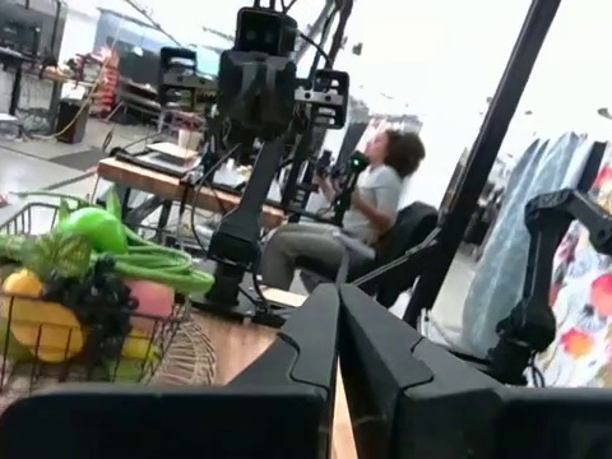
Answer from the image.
Query: Which of the two, the point at (x=7, y=74) or the point at (x=89, y=335), is further from the camera?
Result: point at (x=7, y=74)
Query: Distance of the point at (x=282, y=362) relative to the point at (x=27, y=66) in centimetres? Just the number.
Result: 610.3
Query: Distance from camera: which is greater, the point at (x=45, y=385) or the point at (x=397, y=59)?
Result: point at (x=397, y=59)
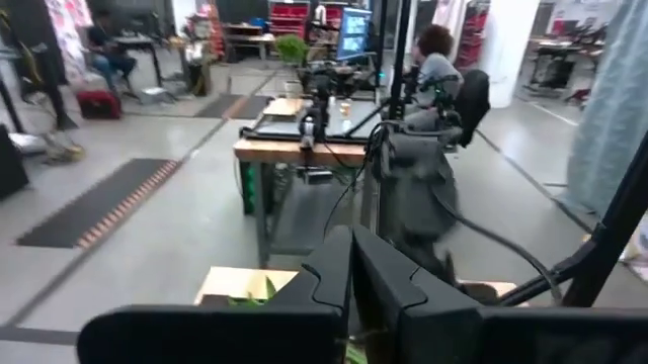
Query: Which of the two, the point at (x=492, y=137) or the point at (x=161, y=84), is further from the camera?
Result: point at (x=161, y=84)
Query: Distance of the point at (x=161, y=84) relative to the point at (x=478, y=244) in centimetres? Just the number.
Result: 503.2
Query: Distance from camera: which is greater, the point at (x=591, y=23) or the point at (x=478, y=244)?
Result: point at (x=591, y=23)
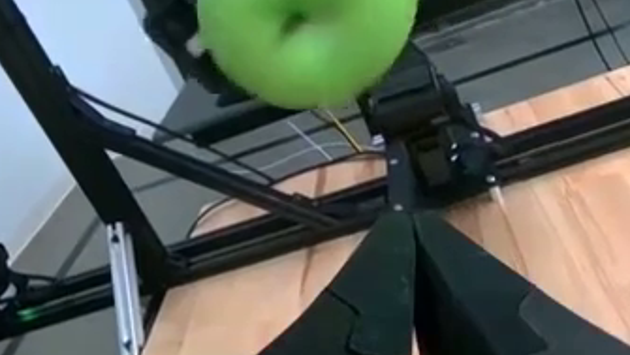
Query: Which of the two, the point at (x=495, y=29) or the point at (x=96, y=166), is further from the camera?
Result: point at (x=495, y=29)
Query: Distance of the point at (x=19, y=220) relative to the point at (x=96, y=166) in centimetres? Just the number.
Result: 272.4
Query: Distance from camera: which is greater, the point at (x=561, y=79) or the point at (x=17, y=143)?
Result: point at (x=17, y=143)
